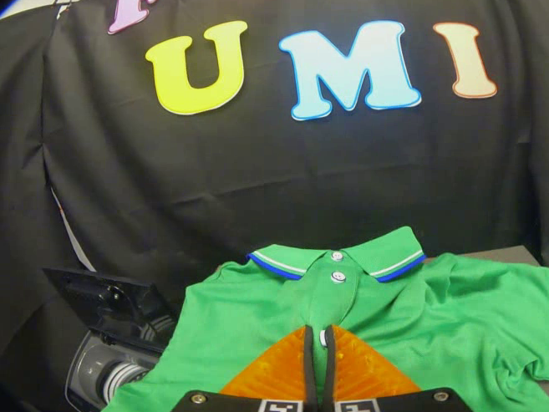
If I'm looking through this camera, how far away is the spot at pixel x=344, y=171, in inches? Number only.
29.0

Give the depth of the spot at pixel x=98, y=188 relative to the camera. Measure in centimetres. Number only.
79.0

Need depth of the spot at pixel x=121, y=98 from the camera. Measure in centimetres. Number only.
71.1

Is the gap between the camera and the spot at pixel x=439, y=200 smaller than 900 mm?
yes

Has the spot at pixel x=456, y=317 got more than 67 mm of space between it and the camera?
yes

